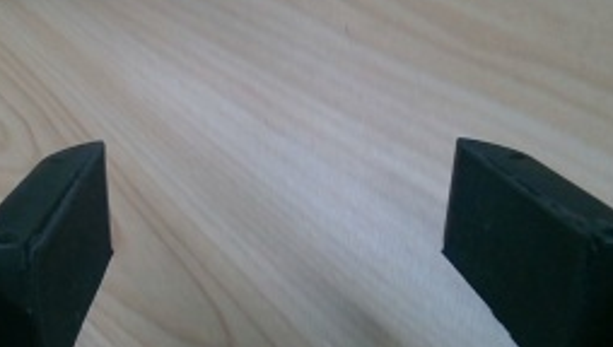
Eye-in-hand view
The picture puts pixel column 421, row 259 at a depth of 14.0 cm.
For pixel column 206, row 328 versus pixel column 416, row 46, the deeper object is pixel column 416, row 46.
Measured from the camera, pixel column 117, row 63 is 16.6 cm away.
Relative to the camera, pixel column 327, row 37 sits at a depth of 17.8 cm.
